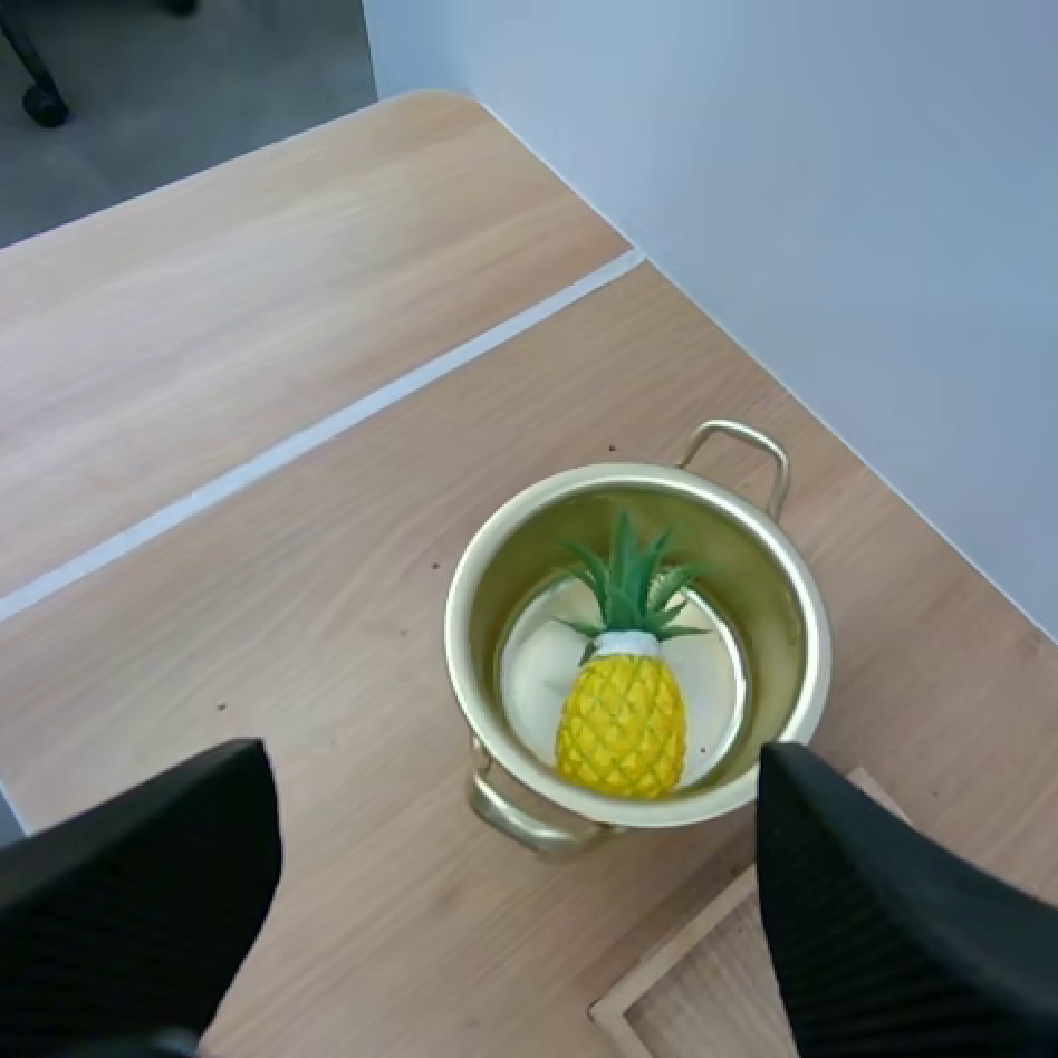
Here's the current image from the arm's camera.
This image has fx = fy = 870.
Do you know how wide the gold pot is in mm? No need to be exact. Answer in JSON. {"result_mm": 161}
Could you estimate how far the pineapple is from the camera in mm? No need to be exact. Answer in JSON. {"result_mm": 357}
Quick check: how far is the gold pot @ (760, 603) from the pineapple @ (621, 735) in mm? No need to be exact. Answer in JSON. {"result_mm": 97}
